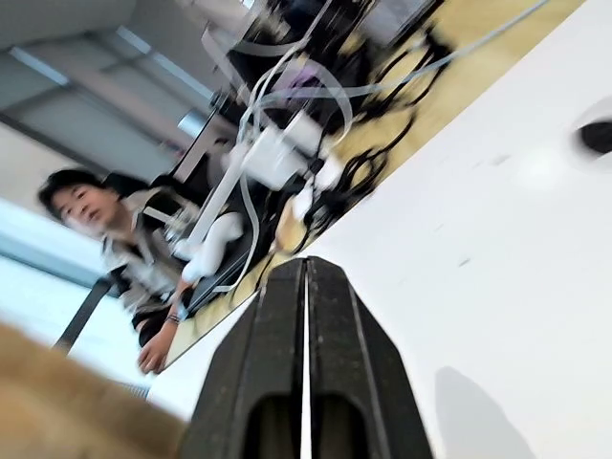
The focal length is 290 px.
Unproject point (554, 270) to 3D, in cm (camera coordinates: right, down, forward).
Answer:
(12.9, 1.1, 15.0)

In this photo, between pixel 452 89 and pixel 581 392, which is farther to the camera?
pixel 452 89

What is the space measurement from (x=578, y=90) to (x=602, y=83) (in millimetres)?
14

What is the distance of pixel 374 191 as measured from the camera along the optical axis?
32.1cm

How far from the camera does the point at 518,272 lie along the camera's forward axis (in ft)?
0.535

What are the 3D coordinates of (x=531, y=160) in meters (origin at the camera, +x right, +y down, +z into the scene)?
(0.150, -0.058, 0.193)

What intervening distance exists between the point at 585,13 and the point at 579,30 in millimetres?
20

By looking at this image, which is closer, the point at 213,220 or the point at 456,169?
the point at 456,169

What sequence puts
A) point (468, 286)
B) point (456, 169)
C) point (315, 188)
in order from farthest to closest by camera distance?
point (315, 188)
point (456, 169)
point (468, 286)

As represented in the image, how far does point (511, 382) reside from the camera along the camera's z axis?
0.140 m

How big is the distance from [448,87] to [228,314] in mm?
444

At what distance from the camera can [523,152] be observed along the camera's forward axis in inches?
7.88

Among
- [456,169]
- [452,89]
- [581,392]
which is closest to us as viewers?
[581,392]

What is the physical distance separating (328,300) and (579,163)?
19.2cm

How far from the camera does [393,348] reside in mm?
64

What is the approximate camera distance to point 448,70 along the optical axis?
1.152 ft

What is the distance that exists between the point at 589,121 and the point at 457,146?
0.298 ft

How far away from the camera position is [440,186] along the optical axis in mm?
245

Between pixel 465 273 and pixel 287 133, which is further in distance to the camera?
pixel 287 133

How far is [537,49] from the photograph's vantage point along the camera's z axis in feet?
0.789

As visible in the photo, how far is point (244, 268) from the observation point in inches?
19.90

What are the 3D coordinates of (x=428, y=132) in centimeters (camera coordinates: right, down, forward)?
(13.4, -12.5, 31.4)

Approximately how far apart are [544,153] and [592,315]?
112 millimetres
